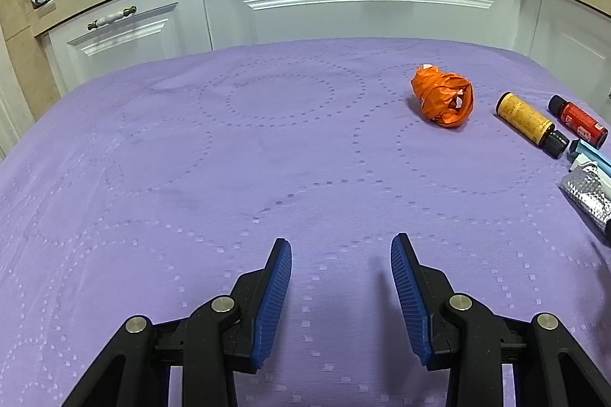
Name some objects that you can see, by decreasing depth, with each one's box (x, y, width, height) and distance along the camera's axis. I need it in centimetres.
- red bottle: [549, 95, 59, 53], 22.7 cm
- orange crumpled wrapper: [411, 66, 63, 62], 21.9 cm
- yellow bottle: [496, 92, 73, 66], 20.6 cm
- light blue plastic object: [391, 235, 42, 131], 8.1 cm
- light blue plastic object: [250, 241, 42, 129], 8.0 cm

